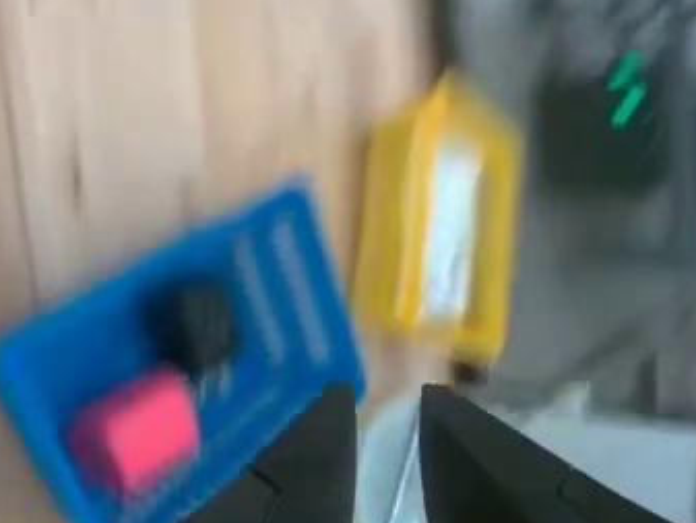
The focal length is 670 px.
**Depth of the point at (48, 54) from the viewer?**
Approximately 249 millimeters.

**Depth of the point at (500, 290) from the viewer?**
Approximately 450 millimeters.

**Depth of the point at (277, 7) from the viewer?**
Approximately 344 millimeters.

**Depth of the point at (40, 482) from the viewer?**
Approximately 249 millimeters.

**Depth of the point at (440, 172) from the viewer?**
Approximately 409 millimeters.

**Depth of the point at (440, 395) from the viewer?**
Approximately 99 millimeters.

